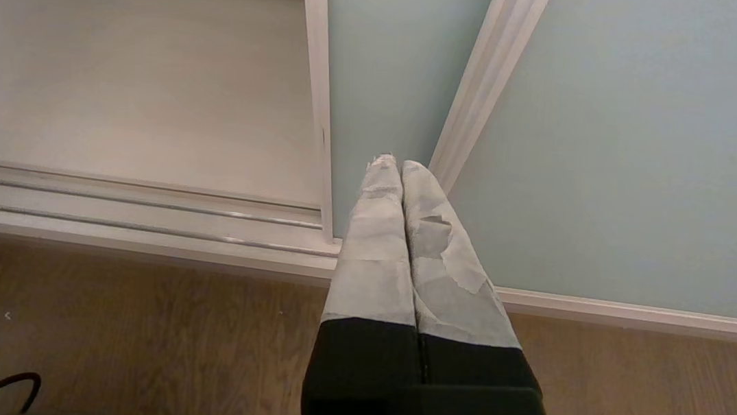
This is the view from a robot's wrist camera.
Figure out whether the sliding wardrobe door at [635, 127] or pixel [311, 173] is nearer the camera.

That's the sliding wardrobe door at [635, 127].

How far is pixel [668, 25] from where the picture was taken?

I'd estimate 233 mm.

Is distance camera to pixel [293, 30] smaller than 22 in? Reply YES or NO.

NO

